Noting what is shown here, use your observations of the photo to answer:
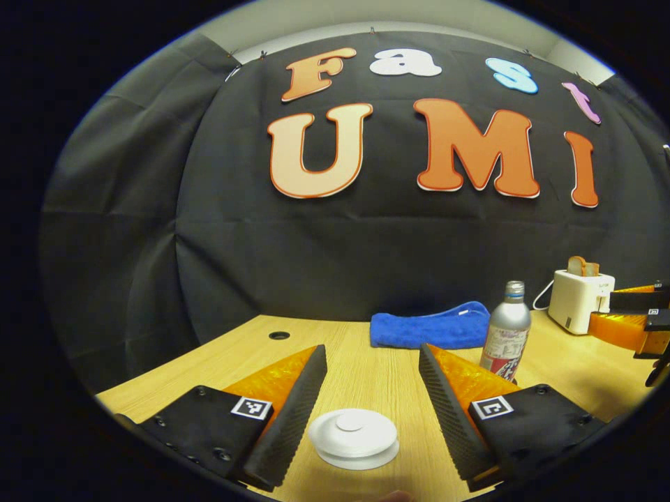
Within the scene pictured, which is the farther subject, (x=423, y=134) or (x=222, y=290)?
(x=222, y=290)

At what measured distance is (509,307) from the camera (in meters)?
0.20

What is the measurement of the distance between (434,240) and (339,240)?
24.7cm

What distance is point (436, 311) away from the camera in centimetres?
55.0

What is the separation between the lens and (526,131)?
0.36 meters

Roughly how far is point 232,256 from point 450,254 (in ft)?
2.08

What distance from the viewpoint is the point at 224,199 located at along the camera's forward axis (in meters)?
0.64

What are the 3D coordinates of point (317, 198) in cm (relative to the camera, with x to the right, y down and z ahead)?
(-5.1, -16.1, 58.9)

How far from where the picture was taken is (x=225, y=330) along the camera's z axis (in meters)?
0.67

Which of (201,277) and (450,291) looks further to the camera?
(201,277)

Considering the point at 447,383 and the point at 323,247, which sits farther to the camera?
the point at 323,247

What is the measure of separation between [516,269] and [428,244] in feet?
0.93

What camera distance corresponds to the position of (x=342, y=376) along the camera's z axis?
34.2 cm

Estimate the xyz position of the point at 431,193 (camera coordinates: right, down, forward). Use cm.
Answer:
(23.6, -16.5, 50.1)

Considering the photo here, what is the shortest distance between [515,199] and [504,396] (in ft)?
1.96

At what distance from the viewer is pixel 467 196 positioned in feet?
1.55

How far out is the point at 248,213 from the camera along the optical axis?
2.094 ft
